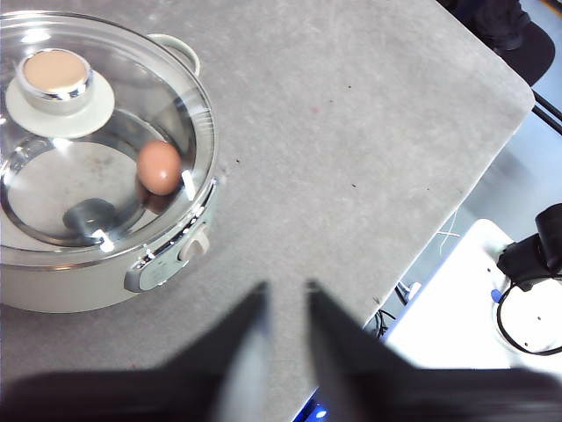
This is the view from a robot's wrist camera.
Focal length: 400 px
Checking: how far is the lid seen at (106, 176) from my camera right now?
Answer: The lid seen at (106, 176) sits about 429 mm away.
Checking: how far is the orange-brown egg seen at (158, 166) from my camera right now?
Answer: The orange-brown egg seen at (158, 166) sits about 381 mm away.
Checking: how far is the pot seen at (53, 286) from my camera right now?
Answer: The pot seen at (53, 286) sits about 291 mm away.
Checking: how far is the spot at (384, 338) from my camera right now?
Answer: The spot at (384, 338) sits about 513 mm away.
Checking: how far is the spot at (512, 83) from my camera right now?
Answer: The spot at (512, 83) sits about 778 mm away.
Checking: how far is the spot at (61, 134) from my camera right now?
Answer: The spot at (61, 134) sits about 280 mm away.
